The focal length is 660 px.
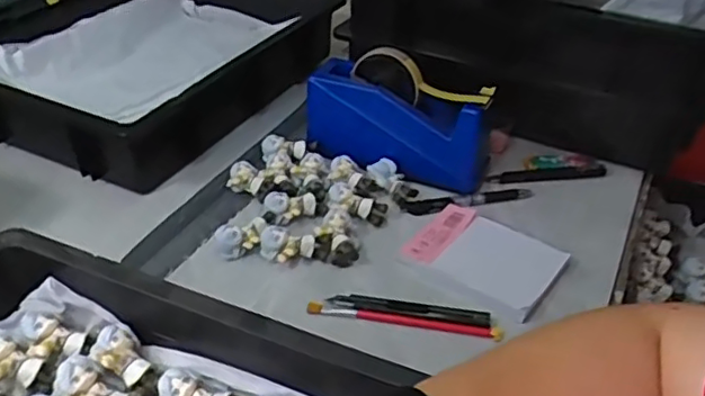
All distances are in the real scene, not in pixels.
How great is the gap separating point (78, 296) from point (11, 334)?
0.053 metres

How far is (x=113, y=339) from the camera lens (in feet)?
1.569

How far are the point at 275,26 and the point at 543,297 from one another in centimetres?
52.7

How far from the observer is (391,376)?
1.355ft

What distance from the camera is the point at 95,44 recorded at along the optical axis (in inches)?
33.74

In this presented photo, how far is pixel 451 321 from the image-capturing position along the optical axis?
55.4 cm

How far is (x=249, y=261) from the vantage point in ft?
2.035

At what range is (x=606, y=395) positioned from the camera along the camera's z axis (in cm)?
32.9

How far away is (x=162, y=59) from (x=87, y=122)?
248 mm

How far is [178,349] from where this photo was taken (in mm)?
484

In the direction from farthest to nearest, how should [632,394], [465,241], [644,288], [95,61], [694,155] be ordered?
[694,155], [95,61], [644,288], [465,241], [632,394]

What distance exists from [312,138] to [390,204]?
12.3 centimetres

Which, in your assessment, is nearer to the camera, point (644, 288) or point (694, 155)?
point (644, 288)

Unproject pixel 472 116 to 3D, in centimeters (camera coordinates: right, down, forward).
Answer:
(11.4, -7.7, 62.9)

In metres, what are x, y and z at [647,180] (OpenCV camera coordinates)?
(0.301, -0.018, 0.679)

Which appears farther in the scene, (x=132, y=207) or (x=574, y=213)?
(x=132, y=207)

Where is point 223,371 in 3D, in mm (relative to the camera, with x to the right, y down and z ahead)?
(-89, 120, 459)

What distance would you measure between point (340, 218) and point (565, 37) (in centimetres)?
28.4

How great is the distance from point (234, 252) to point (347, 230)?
0.353ft

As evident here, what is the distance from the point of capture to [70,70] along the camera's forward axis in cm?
83.6

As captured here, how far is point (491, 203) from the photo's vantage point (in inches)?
25.80

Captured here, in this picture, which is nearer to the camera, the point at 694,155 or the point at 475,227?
the point at 475,227

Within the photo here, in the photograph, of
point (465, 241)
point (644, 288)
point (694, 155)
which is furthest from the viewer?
point (694, 155)
